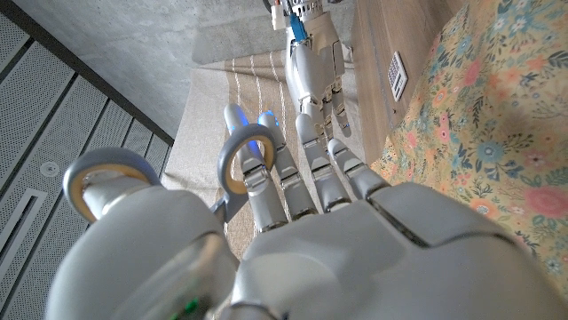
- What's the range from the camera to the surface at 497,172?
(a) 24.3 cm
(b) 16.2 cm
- b
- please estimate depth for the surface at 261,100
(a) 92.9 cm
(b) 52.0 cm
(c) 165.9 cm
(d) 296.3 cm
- a
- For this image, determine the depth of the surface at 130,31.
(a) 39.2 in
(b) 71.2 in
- a
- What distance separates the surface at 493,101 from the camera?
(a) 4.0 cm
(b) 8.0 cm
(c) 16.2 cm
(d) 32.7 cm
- c
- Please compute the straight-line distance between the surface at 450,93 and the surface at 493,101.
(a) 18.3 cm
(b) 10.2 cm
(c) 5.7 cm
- c
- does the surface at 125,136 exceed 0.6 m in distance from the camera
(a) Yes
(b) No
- a
